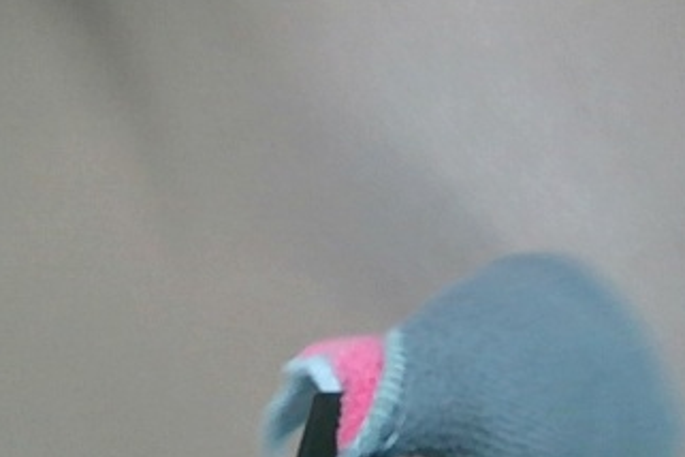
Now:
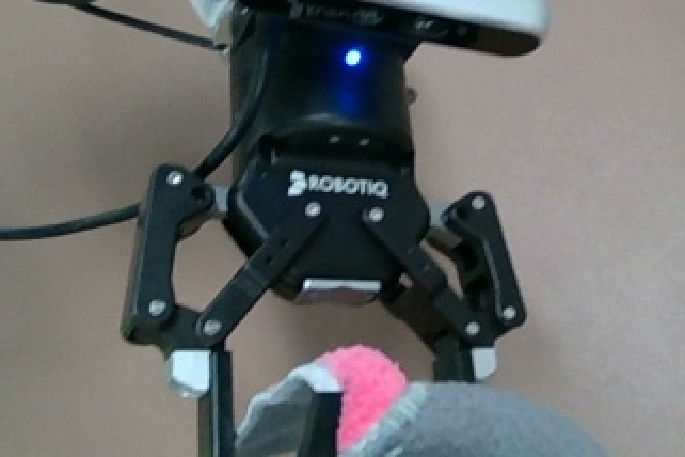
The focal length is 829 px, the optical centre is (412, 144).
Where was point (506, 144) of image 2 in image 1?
out of view
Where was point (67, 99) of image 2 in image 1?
out of view
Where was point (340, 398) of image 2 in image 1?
on the gripper
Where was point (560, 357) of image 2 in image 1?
[297, 97]
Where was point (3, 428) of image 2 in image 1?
out of view
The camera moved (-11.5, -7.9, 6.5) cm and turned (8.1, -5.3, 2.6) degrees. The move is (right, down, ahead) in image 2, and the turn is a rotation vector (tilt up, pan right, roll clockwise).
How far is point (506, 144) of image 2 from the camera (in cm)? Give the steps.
Match in image 1: out of view, so can't triangulate
Depth ≈ 56.6 cm
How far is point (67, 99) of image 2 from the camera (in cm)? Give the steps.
Match in image 1: out of view, so can't triangulate
Depth ≈ 65.7 cm
